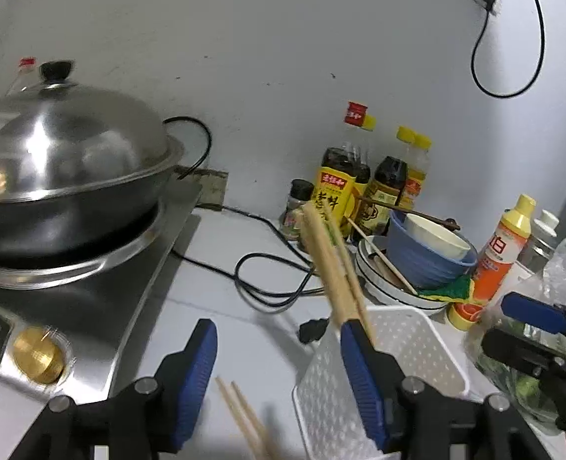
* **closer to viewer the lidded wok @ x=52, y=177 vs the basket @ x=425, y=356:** lidded wok
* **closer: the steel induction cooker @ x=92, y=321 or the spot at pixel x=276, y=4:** steel induction cooker @ x=92, y=321
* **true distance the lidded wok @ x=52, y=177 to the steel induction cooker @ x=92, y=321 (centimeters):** 12.2
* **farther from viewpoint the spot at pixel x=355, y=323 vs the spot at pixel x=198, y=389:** spot at pixel x=355, y=323
